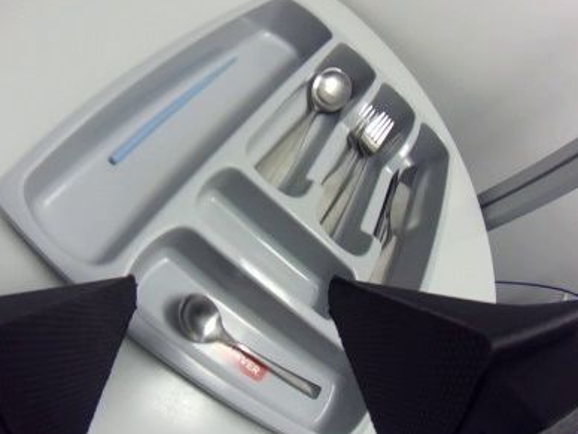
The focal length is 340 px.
Prompt: Could you estimate how far the spot at pixel (11, 413) is from the camera in cm? Roughly is fine.
Response: ~4 cm

Prompt: For the spot at pixel (353, 196) and the spot at pixel (99, 175), which is farther from the camera?
Response: The spot at pixel (353, 196)

Prompt: what is distance of the spot at pixel (225, 84) to the camera
Report lengths in cm. Roughly is fine.
Response: ~30 cm

Prompt: For this image, determine the depth of the spot at pixel (408, 172). Report lengths in cm. Roughly is fine.
Response: ~40 cm

Prompt: How far off is the spot at pixel (207, 76) from whoever took this picture in cm? Roughly is fine.
Response: ~28 cm

